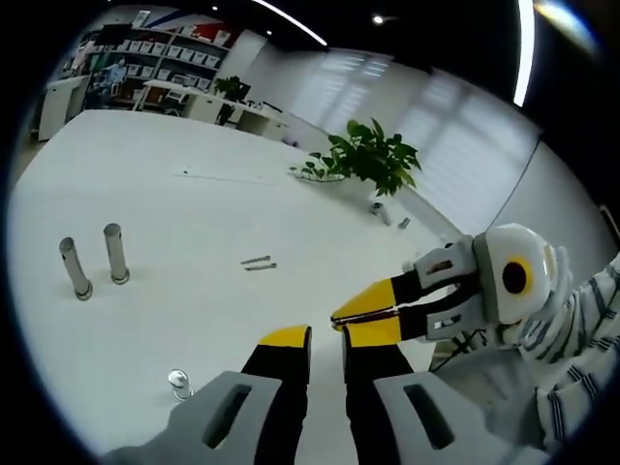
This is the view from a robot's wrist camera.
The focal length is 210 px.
What depth would a depth sensor at the camera report for point 160,230 in inches?
8.6
Is point 361,321 or is point 226,99 the farther one from the camera?
point 226,99
point 263,394 further from lens than point 205,231
(Y/N)
N
